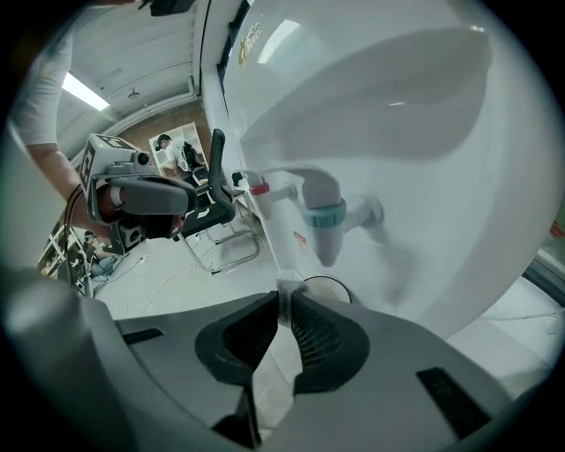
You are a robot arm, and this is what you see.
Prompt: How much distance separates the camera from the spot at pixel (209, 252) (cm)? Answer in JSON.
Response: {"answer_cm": 127}

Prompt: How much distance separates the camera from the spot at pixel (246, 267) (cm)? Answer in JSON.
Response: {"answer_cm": 100}

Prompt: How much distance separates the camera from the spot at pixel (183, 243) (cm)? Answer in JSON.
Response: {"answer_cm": 80}

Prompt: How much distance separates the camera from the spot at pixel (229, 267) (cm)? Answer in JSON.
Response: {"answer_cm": 102}

